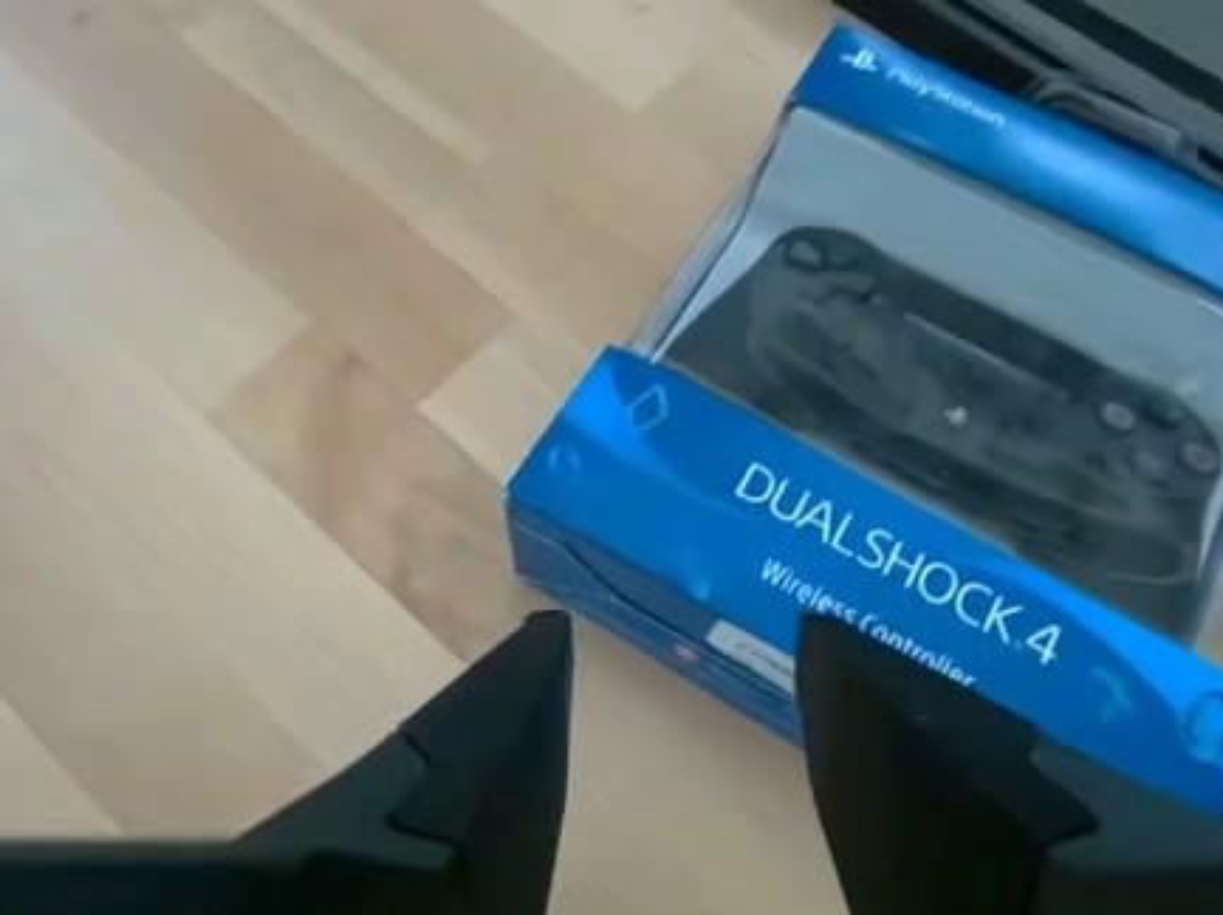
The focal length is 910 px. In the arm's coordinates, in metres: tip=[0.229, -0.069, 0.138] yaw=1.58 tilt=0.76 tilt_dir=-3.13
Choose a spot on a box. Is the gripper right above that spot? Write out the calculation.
Box: pixel (981, 537)
Where the gripper would land: (645, 794)
Gap right in the image ≈ 0.084 m
Gap up in the image ≈ 0.058 m
Image right, in the arm's axes = (cos(yaw), sin(yaw)) = (cos(1.58), sin(1.58)) = (-0.009, 1.000)
Image up, in the arm's axes = (-sin(yaw), cos(yaw)) = (-1.000, -0.009)
Move = gap right × image right + gap up × image up = 0.084 × (-0.009, 1.000) + 0.058 × (-1.000, -0.009) = (-0.059, 0.083) m
New position = tip + move = (0.229, -0.069) + (-0.059, 0.083) = (0.170, 0.014) m
Distance to move = √((-0.059)² + 0.083²) = 0.102 m
Lined up (within 0.02 m)? 0.102 ≥ 0.02, so no
